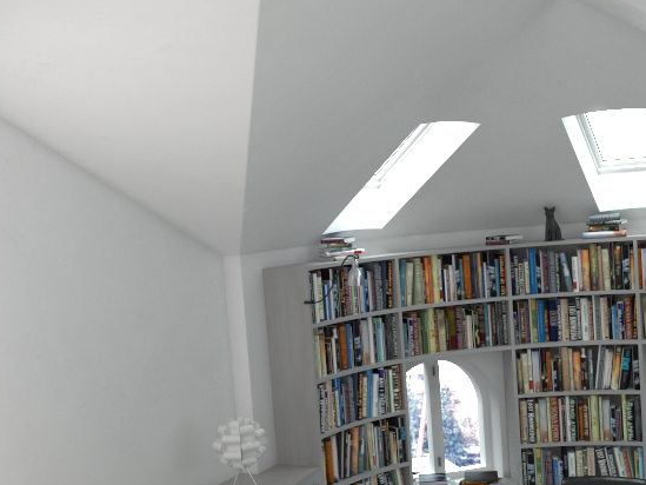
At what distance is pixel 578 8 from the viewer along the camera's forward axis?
20.1ft

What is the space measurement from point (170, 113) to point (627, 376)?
4496 millimetres

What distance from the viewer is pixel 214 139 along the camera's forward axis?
5159 millimetres

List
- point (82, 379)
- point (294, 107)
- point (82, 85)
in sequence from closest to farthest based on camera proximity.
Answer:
point (82, 85) → point (294, 107) → point (82, 379)

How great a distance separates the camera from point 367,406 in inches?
295

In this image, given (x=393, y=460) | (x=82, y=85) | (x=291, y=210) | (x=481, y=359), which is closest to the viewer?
(x=82, y=85)

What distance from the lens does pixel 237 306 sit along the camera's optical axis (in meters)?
6.92

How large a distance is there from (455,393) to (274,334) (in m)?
20.3

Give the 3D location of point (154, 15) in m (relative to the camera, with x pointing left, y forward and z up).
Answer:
(0.66, 4.11, 0.88)

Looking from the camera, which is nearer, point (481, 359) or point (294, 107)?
point (294, 107)

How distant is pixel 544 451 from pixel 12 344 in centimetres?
448

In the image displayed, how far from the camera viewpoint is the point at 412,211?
7773mm

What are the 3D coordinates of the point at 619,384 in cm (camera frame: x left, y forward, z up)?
(-224, 787, -107)

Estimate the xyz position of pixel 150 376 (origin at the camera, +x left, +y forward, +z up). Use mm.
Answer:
(1026, 6146, -793)

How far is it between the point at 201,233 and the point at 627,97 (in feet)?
9.37

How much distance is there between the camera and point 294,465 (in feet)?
23.3

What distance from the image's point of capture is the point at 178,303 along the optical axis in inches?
254

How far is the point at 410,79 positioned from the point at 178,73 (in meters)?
1.66

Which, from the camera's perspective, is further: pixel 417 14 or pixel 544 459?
pixel 544 459

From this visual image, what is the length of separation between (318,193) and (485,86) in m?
1.25

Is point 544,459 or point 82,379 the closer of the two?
point 82,379

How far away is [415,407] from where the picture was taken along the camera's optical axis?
1030 inches

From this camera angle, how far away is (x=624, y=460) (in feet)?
25.8
